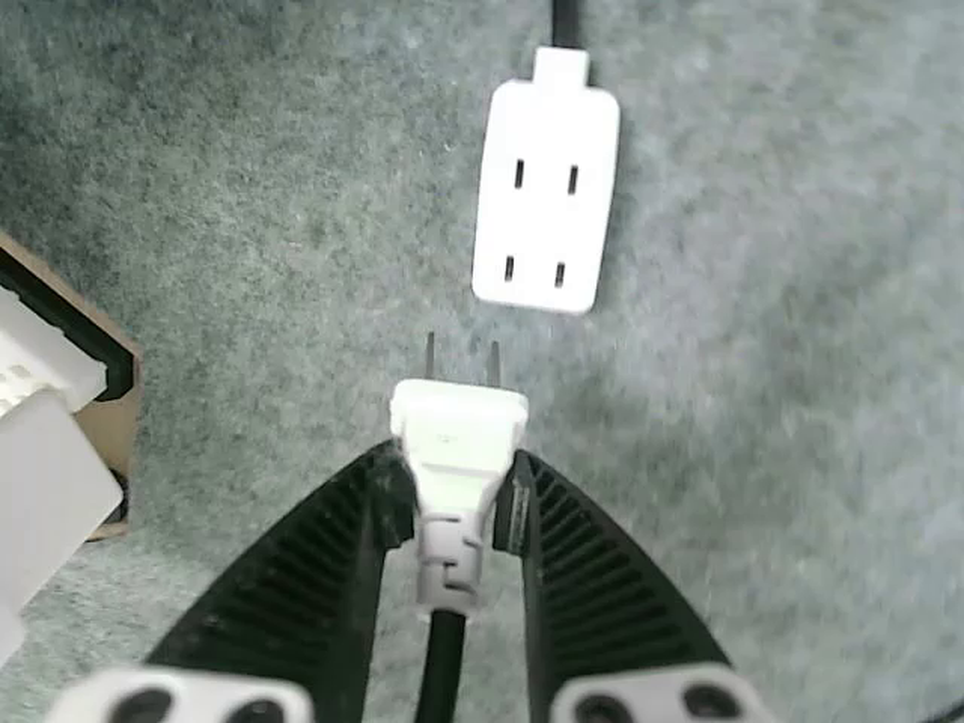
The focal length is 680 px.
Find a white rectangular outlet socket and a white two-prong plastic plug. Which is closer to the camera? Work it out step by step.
White rectangular outlet socket: pixel (546, 196), depth ≈ 15.3 cm
White two-prong plastic plug: pixel (460, 422), depth ≈ 11.9 cm
Compare the depths: 11.9 < 15.3
Closer to the camera: white two-prong plastic plug
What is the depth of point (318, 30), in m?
0.160
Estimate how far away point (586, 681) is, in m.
0.077
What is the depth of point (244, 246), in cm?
18.8
